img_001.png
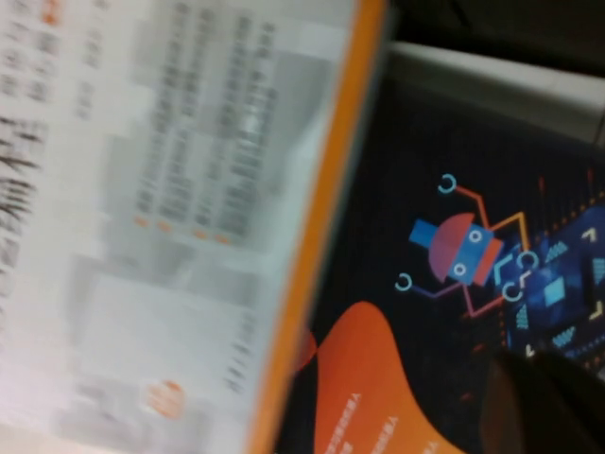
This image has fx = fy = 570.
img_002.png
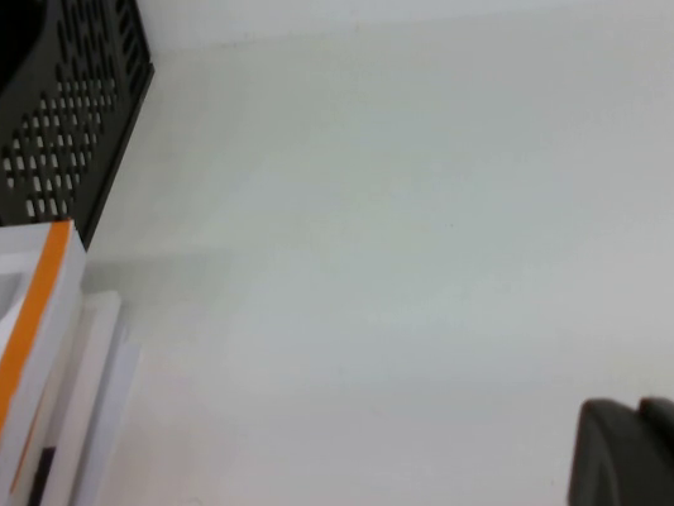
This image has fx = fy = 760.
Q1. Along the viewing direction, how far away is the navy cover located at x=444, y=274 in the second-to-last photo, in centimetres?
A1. 20.4

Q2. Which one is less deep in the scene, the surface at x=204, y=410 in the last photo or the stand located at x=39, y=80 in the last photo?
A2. surface at x=204, y=410 in the last photo

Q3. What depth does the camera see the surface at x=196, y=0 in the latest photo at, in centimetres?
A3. 55.7

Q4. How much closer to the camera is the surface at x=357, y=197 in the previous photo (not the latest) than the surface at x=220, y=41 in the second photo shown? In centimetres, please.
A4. 36.0

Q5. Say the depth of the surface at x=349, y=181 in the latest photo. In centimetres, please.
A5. 43.8

